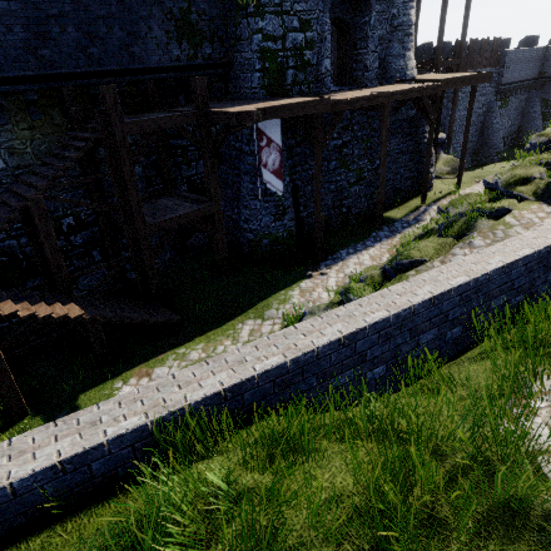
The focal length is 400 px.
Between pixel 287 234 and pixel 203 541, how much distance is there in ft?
48.0

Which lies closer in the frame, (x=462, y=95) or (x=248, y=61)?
(x=248, y=61)

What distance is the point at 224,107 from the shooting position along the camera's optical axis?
532 inches

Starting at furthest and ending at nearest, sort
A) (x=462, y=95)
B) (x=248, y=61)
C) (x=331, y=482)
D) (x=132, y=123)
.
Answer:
1. (x=462, y=95)
2. (x=248, y=61)
3. (x=132, y=123)
4. (x=331, y=482)

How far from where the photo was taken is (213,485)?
3.00 metres

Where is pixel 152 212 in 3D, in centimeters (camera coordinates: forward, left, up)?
(1404, 436, 222)

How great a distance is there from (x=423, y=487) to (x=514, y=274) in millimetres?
4499

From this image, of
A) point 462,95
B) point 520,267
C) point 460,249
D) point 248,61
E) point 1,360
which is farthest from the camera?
point 462,95

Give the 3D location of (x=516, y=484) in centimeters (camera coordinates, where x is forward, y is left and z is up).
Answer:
(257, -152, -132)

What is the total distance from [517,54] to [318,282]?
34323mm

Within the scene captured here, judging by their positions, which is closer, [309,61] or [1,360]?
[1,360]

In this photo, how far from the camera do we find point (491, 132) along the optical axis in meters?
36.0

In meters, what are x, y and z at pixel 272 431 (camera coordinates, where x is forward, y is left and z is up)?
(3.54, 0.03, -1.38)

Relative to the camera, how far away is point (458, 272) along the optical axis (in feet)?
18.8

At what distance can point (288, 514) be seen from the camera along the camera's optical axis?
277 centimetres

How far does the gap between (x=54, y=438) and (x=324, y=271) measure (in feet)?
40.2

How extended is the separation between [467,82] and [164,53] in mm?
14559

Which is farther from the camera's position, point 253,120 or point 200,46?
point 200,46

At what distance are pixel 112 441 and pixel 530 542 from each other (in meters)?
3.16

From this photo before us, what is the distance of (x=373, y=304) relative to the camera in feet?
16.8

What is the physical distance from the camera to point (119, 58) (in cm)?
1348

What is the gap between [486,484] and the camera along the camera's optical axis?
2.59m

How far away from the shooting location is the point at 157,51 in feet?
47.1
